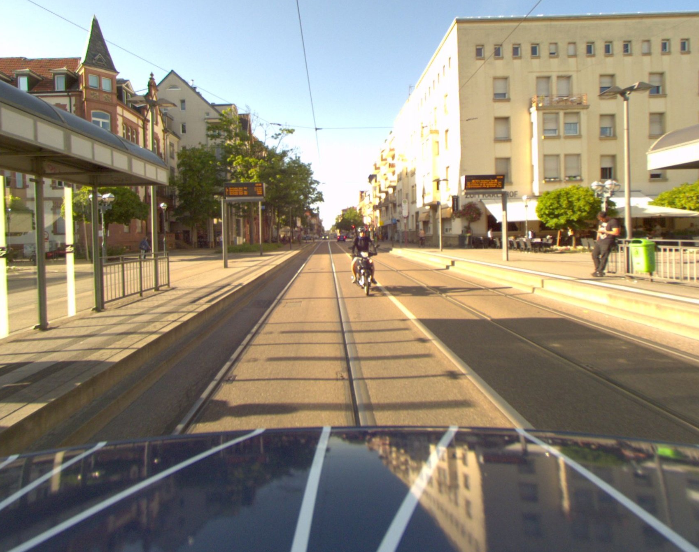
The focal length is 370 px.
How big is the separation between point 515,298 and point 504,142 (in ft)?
82.4

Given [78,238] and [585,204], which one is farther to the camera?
[78,238]

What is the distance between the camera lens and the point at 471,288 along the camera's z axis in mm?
10971

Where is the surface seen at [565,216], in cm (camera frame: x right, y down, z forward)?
(1339, -378, 2401)

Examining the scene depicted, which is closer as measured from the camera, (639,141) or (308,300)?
(308,300)

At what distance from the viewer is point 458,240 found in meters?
31.7

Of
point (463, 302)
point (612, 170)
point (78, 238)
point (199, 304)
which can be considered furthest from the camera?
point (612, 170)

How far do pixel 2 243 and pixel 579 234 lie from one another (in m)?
46.7

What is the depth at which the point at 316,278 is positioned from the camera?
556 inches

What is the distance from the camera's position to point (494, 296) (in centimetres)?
967

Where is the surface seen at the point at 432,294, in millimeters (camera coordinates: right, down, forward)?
(2173, 445, 10168)

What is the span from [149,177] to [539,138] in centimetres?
3113

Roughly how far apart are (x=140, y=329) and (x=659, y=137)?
129ft

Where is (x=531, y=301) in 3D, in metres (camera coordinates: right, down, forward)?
(4.03, 0.54, 8.74)

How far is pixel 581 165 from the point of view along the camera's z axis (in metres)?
29.9

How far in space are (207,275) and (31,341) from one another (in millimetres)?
8412

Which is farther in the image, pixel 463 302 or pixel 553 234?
pixel 553 234

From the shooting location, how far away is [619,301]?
276 inches

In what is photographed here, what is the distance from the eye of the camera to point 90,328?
19.4ft

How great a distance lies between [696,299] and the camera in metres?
7.23

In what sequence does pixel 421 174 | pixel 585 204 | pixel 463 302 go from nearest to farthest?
pixel 463 302 < pixel 585 204 < pixel 421 174

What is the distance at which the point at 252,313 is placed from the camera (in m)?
8.11

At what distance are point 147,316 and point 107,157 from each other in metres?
3.04
